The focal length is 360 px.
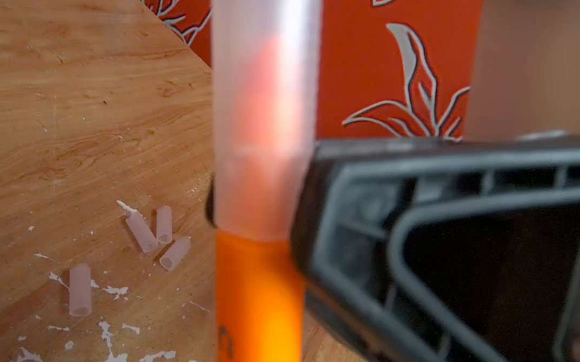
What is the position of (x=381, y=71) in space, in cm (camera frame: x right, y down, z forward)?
(15.3, -17.2, 67.6)

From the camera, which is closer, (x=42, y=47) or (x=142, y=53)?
(x=42, y=47)

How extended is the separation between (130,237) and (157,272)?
0.136 ft

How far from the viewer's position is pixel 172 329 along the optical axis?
286 mm

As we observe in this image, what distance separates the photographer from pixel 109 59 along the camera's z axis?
1.673ft

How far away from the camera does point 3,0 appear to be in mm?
452

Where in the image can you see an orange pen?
[256, 357]

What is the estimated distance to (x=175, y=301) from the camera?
307mm

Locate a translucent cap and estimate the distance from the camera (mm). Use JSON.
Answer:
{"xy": [263, 77], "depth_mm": 55}

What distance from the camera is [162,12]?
2.592 feet

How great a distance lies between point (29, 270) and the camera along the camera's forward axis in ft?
0.807

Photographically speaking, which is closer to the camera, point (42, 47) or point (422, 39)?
point (42, 47)

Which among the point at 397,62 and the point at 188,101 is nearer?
the point at 188,101

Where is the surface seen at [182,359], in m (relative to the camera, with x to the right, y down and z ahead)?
(-0.087, 0.136, 0.274)

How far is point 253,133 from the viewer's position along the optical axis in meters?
0.055

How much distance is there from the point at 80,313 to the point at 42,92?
259 millimetres

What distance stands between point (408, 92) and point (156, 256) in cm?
51.5

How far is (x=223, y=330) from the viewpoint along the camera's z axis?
59 millimetres

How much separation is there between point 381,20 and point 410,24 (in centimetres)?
4.6
